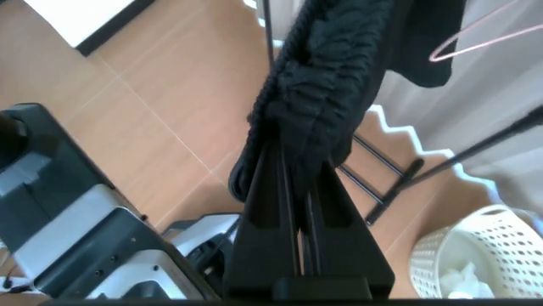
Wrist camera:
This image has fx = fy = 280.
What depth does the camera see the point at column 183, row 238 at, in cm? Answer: 100.9
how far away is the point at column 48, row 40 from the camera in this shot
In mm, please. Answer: 1690
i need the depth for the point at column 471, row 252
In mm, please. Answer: 1157
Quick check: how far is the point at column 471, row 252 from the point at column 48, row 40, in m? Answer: 2.528
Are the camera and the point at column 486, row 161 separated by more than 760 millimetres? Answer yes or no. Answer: yes
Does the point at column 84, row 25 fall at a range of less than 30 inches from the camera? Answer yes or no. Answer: no
